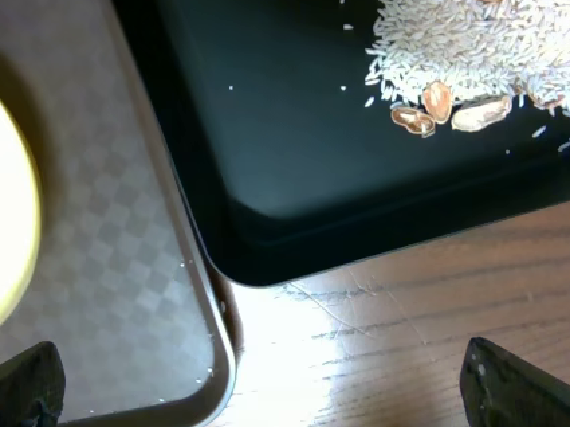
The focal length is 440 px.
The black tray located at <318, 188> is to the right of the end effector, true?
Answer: Yes
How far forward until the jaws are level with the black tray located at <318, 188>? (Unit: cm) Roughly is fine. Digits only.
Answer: 14
